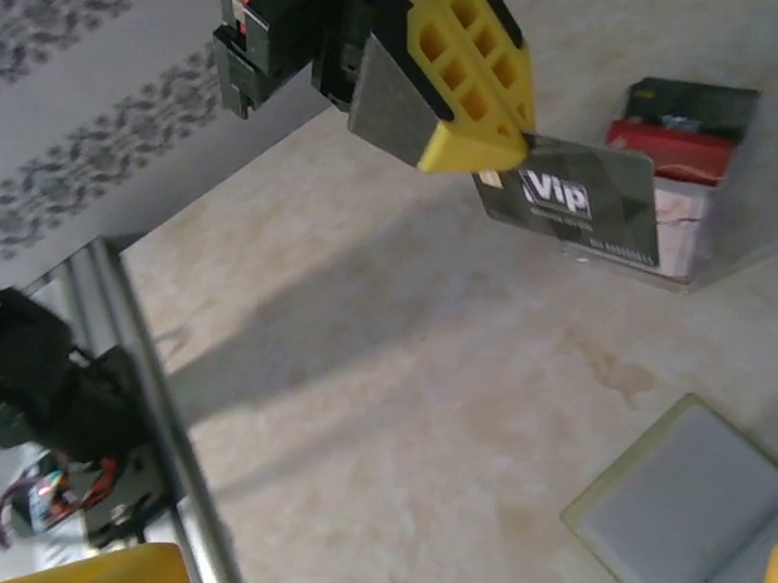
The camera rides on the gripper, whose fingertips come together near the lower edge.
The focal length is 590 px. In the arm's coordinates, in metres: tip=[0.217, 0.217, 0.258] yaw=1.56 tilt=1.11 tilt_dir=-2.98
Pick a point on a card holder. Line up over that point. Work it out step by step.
Card holder: pixel (711, 531)
Spot straight below the gripper: below the image
Offset right in the image ~ 0.052 m
Offset up in the image ~ 0.078 m
Image right, in the arm's axes = (cos(yaw), sin(yaw)) = (cos(1.56), sin(1.56)) = (0.011, 1.000)
Image up, in the arm's axes = (-sin(yaw), cos(yaw)) = (-1.000, 0.011)
Move = offset right * image right + offset up * image up = 0.052 * (0.011, 1.000) + 0.078 * (-1.000, 0.011) = (-0.077, 0.053) m
Target = tip + move = (0.217, 0.217) + (-0.077, 0.053) = (0.140, 0.270) m
Length of the move = sqrt((-0.077)**2 + 0.053**2) = 0.093 m
Lined up to begin with (within 0.02 m)? 0.093 >= 0.02, so no
